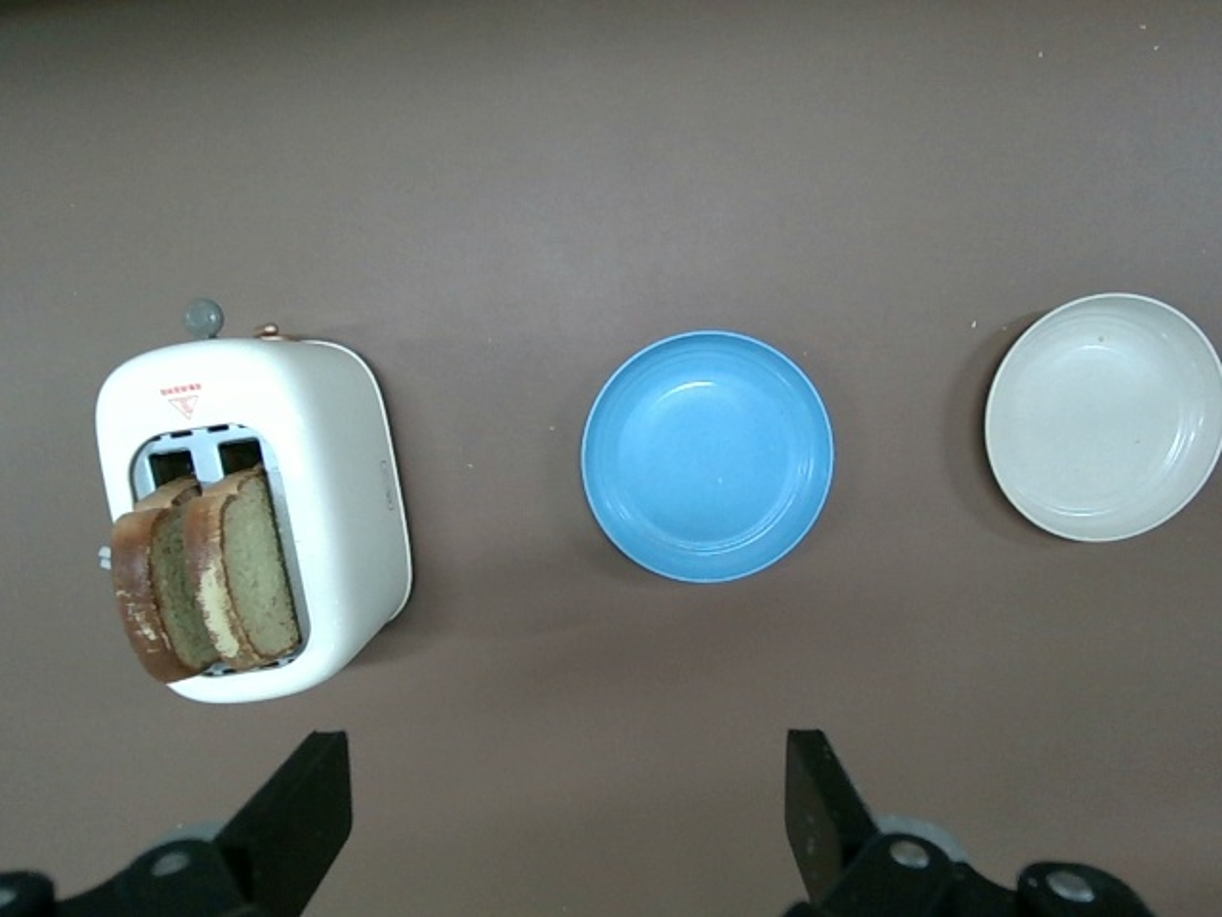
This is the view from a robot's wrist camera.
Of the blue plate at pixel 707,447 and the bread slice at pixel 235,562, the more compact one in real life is the bread slice.
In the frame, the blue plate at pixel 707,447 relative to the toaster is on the right.
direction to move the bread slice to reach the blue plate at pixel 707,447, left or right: right
